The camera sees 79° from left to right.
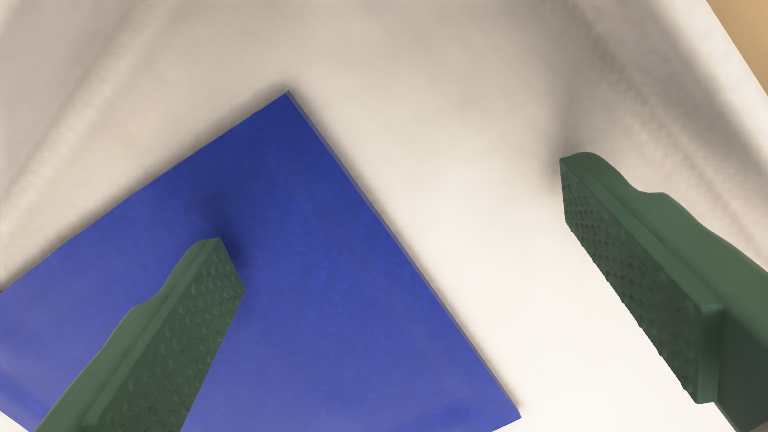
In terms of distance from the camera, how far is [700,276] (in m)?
0.08

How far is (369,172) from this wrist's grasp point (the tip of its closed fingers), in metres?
0.02

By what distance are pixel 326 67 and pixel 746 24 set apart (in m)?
0.12

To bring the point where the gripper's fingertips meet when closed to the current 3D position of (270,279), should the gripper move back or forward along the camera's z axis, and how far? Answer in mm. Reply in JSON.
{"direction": "forward", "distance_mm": 23}

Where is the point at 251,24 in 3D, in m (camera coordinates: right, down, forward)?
(-0.038, -0.054, 0.133)

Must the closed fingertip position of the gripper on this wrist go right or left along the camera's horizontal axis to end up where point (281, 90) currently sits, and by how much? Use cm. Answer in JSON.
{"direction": "left", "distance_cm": 3.3}

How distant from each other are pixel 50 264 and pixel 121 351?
89mm

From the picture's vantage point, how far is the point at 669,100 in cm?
11.4

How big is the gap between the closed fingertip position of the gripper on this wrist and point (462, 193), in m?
0.03

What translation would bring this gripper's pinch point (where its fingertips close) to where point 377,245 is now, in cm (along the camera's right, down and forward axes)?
(-0.4, 0.6, 1.3)

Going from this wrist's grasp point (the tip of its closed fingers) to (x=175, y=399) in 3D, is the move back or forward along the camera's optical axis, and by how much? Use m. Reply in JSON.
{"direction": "back", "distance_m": 0.037}

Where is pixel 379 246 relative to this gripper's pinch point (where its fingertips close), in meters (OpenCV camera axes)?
(-0.004, 0.006, 0.014)

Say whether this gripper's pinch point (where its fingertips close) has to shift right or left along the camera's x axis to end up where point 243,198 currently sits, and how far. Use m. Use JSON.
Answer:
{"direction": "left", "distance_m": 0.048}

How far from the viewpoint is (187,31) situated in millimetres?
135

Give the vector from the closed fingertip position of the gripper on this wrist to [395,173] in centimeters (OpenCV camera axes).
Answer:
(0.2, -1.8, 0.7)

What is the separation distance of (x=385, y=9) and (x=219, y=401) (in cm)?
16.7

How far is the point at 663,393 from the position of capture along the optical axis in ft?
0.64

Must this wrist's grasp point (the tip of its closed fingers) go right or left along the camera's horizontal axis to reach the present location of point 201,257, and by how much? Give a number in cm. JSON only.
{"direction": "left", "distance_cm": 5.5}

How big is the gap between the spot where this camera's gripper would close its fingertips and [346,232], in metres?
0.02

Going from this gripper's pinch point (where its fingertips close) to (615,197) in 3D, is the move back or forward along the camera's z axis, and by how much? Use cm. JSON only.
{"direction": "back", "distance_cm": 3.9}
